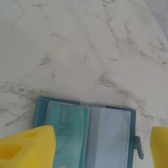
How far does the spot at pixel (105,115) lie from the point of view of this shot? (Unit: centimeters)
Roughly 24.6 cm from the viewpoint.
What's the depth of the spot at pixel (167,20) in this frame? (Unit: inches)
13.6 in or so.
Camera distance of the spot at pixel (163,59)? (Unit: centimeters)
Depth: 33.0 cm.
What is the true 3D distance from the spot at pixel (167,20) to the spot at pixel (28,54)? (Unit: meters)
About 0.282 m.
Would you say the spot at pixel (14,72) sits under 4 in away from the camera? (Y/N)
N
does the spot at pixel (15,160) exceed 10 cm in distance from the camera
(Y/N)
N
